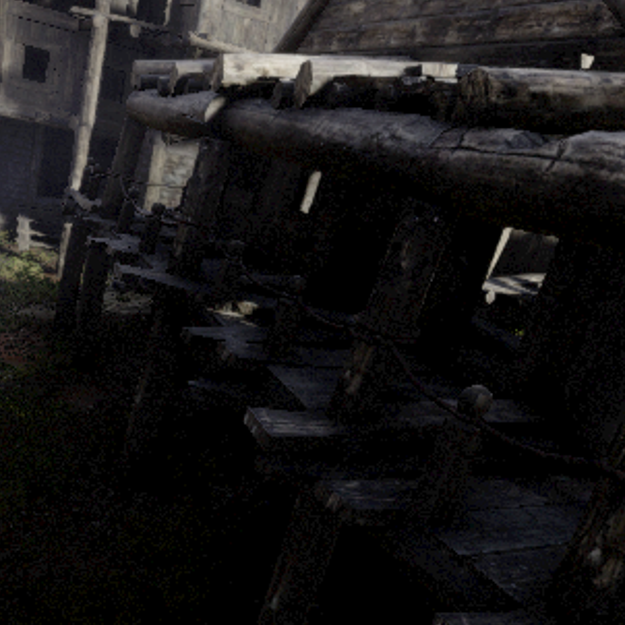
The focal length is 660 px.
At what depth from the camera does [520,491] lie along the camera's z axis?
515 cm

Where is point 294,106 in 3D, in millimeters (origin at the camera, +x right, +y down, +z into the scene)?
(-234, -1998, 7143)

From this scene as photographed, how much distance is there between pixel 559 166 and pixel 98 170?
37.0 feet

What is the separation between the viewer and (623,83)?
226 inches

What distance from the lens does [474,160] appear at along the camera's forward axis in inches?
185

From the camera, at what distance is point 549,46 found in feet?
24.9

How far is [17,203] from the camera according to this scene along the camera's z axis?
78.4 ft

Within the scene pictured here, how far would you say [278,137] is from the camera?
7226 millimetres

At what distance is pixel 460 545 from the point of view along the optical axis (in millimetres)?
4078

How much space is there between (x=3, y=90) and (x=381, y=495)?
21001 millimetres

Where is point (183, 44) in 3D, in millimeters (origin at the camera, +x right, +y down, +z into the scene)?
(-3708, -7175, 19437)

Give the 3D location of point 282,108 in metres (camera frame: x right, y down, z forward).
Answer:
(-0.37, -2.05, 7.37)

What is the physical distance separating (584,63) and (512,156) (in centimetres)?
268

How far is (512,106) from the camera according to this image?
205 inches

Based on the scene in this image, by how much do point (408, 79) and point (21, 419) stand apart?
7924 millimetres

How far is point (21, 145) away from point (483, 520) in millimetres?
23411

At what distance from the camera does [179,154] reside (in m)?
21.2

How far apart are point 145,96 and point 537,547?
9.88 m
